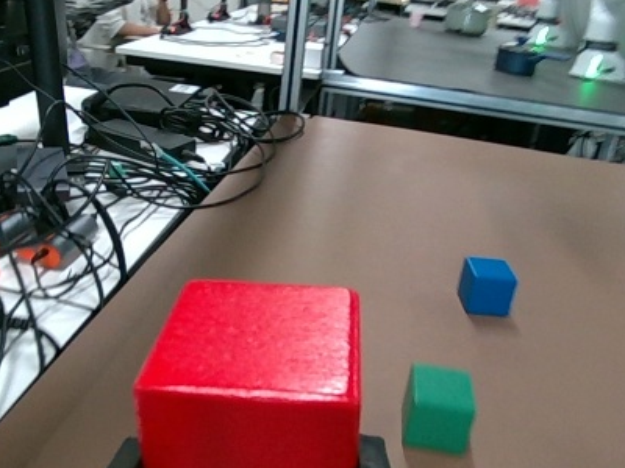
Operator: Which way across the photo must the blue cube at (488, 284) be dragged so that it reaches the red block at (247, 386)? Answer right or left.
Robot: left
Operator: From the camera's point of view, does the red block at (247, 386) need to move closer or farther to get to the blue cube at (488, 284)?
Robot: farther
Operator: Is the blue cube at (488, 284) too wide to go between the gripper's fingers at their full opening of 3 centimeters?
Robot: yes
